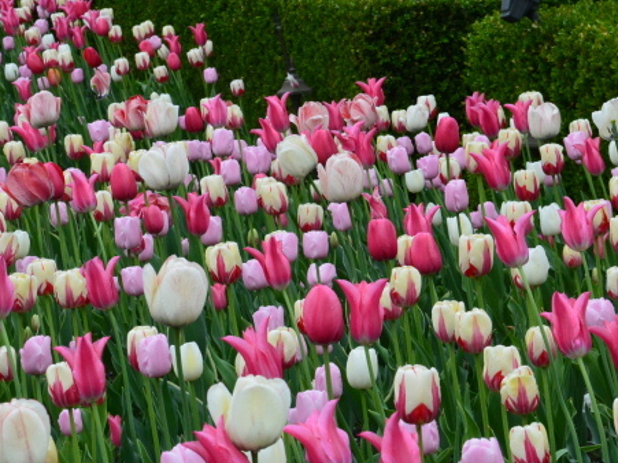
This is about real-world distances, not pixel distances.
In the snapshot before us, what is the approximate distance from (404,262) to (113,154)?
5.21 ft

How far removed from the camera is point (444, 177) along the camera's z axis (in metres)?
4.55

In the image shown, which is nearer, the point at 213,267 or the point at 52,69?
the point at 213,267

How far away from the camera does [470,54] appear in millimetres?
6305

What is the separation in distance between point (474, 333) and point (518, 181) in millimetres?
1348

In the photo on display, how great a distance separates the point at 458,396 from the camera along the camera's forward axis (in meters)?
2.96

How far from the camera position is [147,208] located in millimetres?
3658

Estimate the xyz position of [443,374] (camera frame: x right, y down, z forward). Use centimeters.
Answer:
(30, 32, 344)

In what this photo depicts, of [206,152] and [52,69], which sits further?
[52,69]

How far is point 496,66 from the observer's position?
6129 millimetres

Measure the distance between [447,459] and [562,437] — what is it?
1.19 feet

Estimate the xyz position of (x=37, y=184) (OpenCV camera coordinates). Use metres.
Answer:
(-0.68, -0.12, 3.82)

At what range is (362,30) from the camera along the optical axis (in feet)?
23.0

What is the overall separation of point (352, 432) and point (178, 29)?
640cm

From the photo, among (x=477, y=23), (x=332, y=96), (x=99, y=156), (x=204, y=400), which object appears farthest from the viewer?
(x=332, y=96)

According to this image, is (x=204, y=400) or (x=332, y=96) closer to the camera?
(x=204, y=400)

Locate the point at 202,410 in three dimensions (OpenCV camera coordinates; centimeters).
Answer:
(-23, 39, 331)

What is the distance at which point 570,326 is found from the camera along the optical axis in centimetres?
248

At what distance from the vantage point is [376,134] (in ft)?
17.7

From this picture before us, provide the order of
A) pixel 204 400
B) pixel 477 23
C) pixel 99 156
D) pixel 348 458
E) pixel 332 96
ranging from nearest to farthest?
pixel 348 458 < pixel 204 400 < pixel 99 156 < pixel 477 23 < pixel 332 96

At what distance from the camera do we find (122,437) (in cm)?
319

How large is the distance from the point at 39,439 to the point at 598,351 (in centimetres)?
143

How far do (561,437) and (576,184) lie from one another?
2.23 metres
